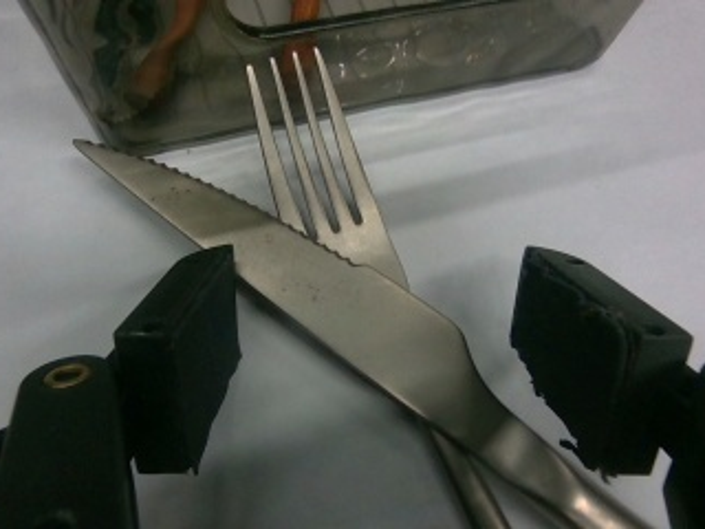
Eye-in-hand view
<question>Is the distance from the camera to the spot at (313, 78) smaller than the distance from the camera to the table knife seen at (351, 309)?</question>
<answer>no</answer>
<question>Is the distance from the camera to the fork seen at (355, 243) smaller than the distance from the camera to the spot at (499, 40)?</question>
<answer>yes</answer>
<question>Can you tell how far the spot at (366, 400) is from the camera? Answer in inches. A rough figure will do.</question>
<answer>4 in</answer>
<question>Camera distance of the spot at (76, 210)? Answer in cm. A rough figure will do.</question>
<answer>11 cm</answer>
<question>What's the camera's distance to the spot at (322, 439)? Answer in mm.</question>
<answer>100 mm</answer>
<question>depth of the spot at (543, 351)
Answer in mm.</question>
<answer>85 mm</answer>
